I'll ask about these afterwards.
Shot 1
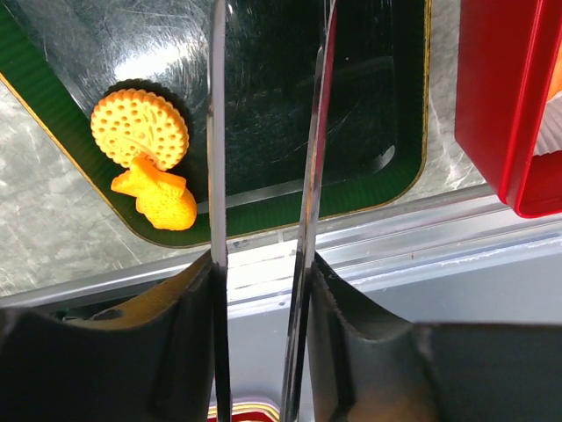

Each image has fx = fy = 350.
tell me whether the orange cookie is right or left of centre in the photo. left
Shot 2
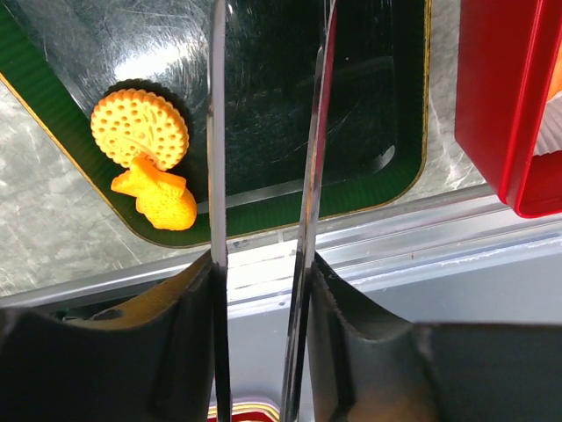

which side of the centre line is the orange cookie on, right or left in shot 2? left
